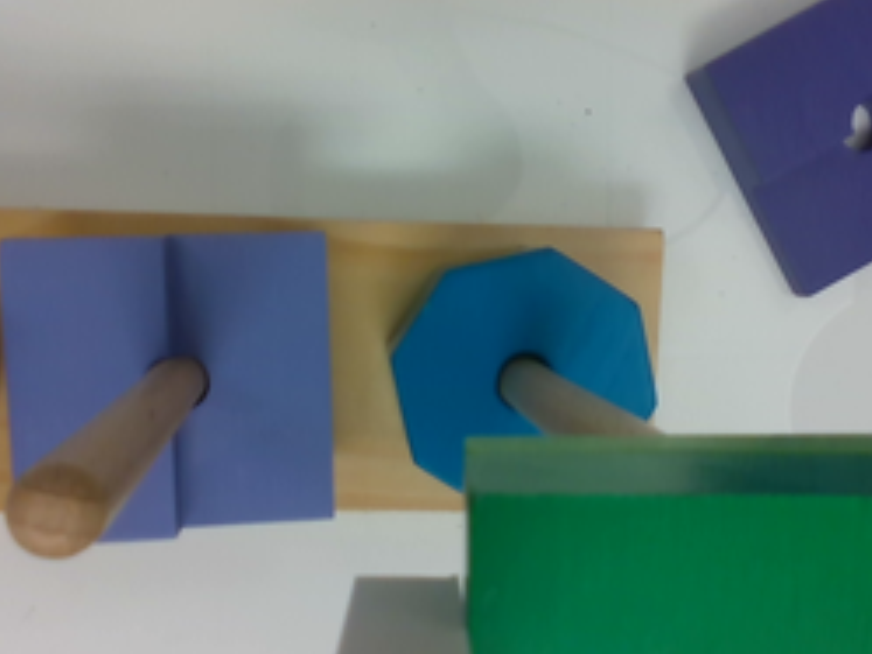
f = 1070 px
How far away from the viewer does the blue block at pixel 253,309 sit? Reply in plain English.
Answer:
28.0 centimetres or so.
